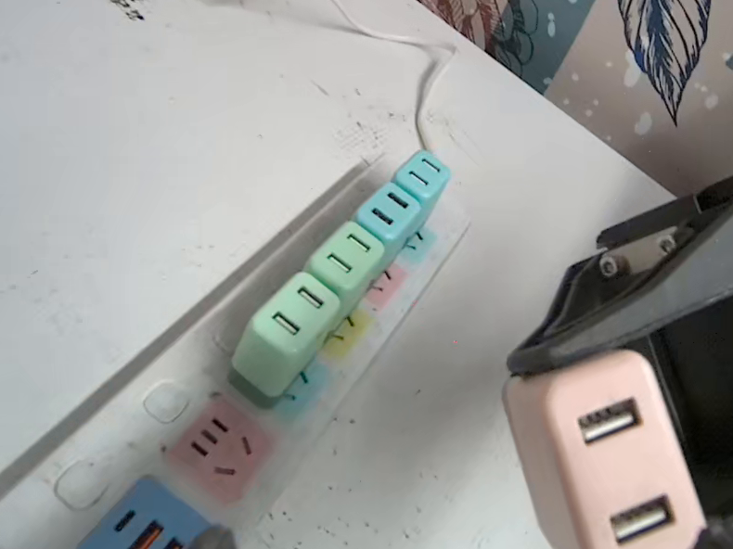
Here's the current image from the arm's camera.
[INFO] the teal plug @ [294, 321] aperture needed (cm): 3.0
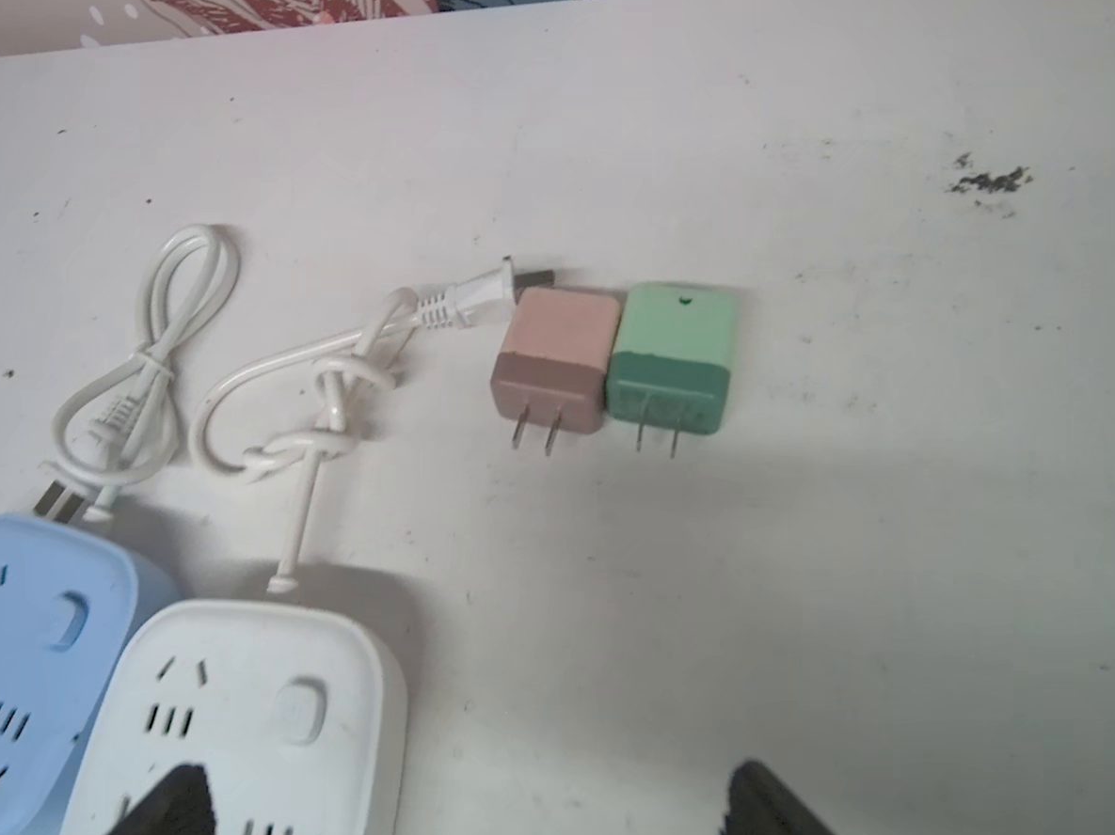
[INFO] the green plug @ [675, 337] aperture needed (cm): 4.0
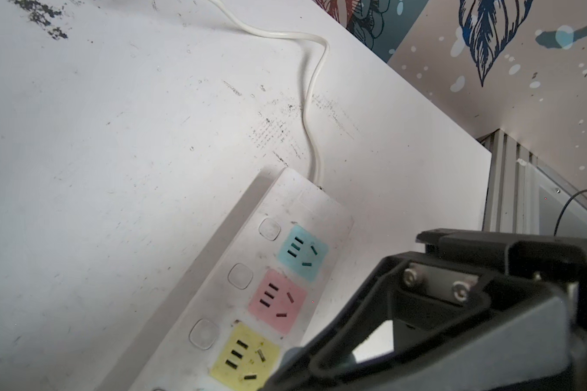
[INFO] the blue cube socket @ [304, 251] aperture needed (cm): 3.4
